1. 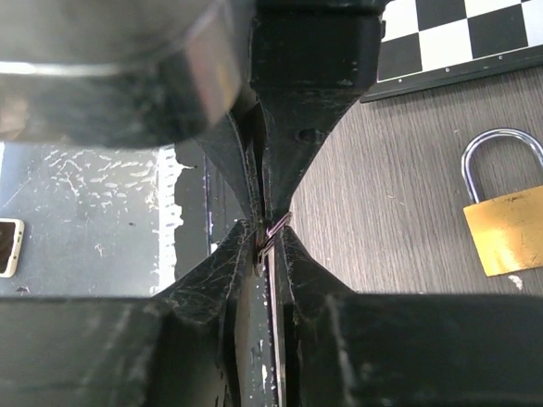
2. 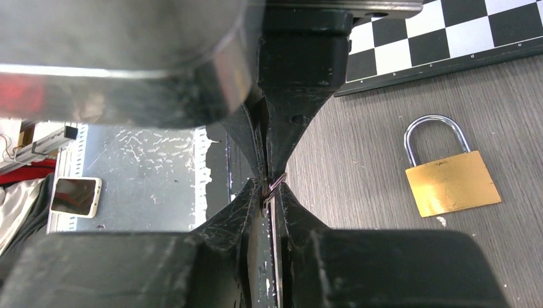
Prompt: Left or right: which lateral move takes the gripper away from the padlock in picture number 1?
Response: Left

